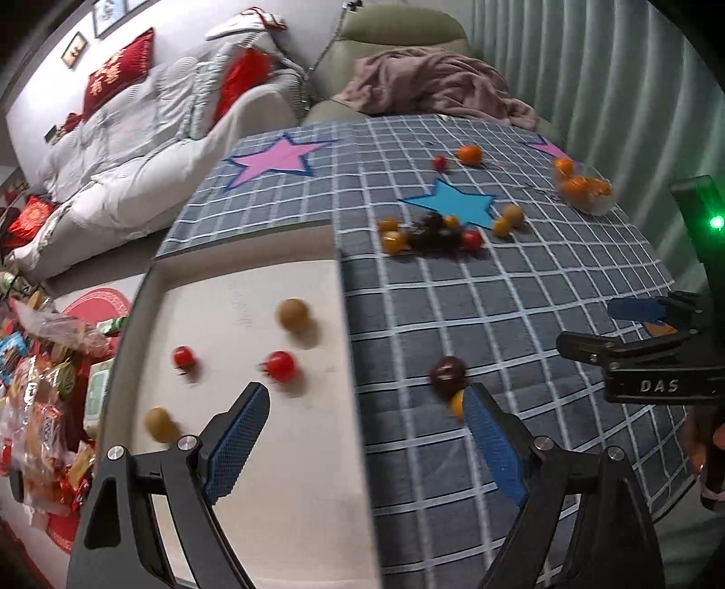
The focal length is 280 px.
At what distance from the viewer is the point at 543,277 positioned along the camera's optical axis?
0.785 ft

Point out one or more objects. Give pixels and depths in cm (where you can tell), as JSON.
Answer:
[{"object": "tray", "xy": [254, 254], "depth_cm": 25.6}, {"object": "yellow fruit", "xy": [456, 403]}]

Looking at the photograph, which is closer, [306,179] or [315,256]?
[315,256]

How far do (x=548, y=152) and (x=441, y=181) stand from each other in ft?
1.144

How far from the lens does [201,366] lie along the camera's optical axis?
19.7 cm

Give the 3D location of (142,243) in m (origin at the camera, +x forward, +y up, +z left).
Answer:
(1.172, 0.374, 1.255)

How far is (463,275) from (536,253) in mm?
102

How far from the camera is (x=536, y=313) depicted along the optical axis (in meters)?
0.215

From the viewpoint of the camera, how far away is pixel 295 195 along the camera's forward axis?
0.337 meters

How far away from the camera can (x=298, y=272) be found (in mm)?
250

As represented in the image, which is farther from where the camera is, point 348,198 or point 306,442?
point 348,198

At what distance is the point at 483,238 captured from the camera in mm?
270

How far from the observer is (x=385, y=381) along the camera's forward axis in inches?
7.48

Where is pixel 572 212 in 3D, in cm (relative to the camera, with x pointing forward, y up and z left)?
(30.8, 14.3, -30.2)

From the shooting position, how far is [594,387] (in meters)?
0.169

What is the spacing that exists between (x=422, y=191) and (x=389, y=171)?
70mm

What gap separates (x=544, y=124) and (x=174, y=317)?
120.0 centimetres

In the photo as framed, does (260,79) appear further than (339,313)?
Yes
